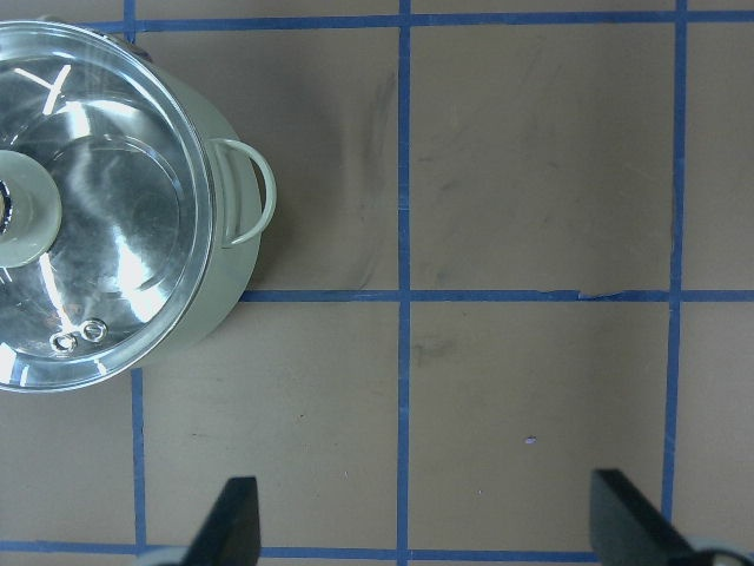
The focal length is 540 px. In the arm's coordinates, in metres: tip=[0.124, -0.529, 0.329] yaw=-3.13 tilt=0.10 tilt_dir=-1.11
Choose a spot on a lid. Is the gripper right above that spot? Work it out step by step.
Lid: at (106, 195)
Where the gripper would land: (410, 346)
Gap right in the picture ≈ -0.217 m
Gap up in the picture ≈ 0.123 m
Picture right, in the arm's axes = (cos(yaw), sin(yaw)) = (cos(-3.13), sin(-3.13)) = (-1.000, -0.012)
Picture up, in the arm's axes = (-sin(yaw), cos(yaw)) = (0.012, -1.000)
Move = gap right × picture right + gap up × picture up = -0.217 × (-1.000, -0.012) + 0.123 × (0.012, -1.000) = (0.218, -0.120) m
Goal = tip + move = (0.124, -0.529) + (0.218, -0.120) = (0.342, -0.649) m
Length of the move = √(0.218² + (-0.120)²) = 0.249 m
Lined up (within 0.02 m)? 0.249 ≥ 0.02, so no
